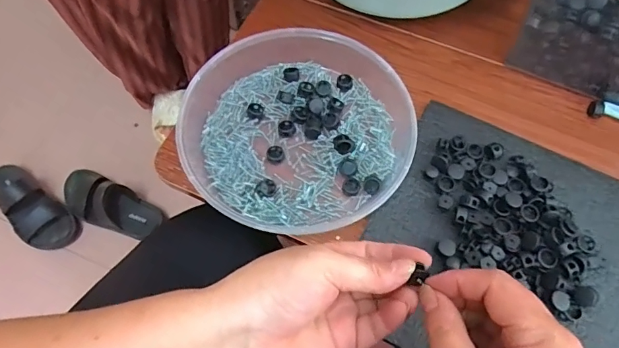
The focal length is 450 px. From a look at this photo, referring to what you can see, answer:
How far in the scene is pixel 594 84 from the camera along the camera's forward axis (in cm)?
50.7

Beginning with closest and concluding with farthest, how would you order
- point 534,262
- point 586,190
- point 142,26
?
1. point 534,262
2. point 586,190
3. point 142,26

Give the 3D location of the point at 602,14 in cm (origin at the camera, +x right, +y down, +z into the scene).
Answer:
(29.8, -16.2, 45.5)

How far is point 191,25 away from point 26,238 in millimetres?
551

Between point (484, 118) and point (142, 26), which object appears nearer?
point (484, 118)

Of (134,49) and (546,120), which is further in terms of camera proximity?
(134,49)

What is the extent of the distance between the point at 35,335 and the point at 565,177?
1.525 ft

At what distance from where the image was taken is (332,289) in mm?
242

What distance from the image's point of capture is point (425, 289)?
26.2 cm

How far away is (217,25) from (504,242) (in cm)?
73.7

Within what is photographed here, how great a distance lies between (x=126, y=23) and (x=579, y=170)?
757mm

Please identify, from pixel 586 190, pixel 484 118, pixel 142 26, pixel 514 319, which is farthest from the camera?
pixel 142 26

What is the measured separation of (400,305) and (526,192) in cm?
24.1

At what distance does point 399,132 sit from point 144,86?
0.721 m

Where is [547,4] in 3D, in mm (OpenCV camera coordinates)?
(251, -179, 472)

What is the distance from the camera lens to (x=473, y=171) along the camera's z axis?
440 mm

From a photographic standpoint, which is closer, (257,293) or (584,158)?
(257,293)

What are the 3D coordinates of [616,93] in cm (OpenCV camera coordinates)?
(34.4, -9.0, 50.1)

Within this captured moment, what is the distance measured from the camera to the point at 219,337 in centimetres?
22.6

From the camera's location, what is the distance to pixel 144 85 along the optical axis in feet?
3.269

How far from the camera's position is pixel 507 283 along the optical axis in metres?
0.234

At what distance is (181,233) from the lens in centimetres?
47.2

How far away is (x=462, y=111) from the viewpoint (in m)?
0.496
